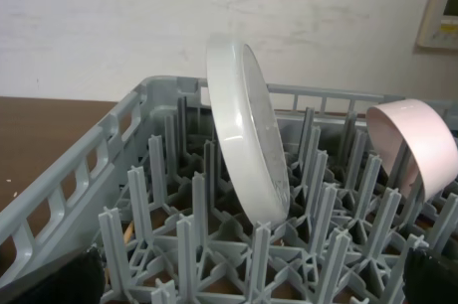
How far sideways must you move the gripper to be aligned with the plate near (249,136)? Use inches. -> 0.2 to the left
